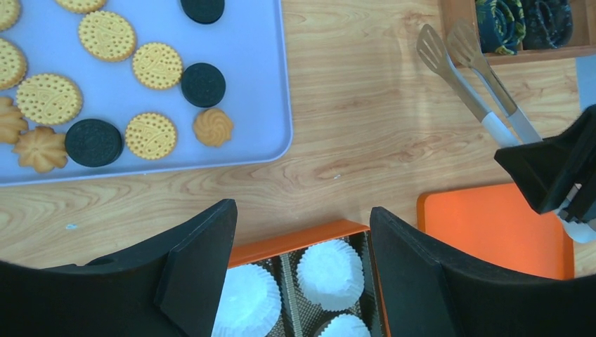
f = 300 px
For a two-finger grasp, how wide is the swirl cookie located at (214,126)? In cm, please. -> 3.9
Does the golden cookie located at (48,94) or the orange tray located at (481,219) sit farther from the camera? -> orange tray
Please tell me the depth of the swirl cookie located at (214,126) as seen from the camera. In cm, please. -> 32.8
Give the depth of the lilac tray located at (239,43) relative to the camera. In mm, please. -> 346
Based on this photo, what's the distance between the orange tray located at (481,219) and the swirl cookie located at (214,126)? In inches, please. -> 16.7
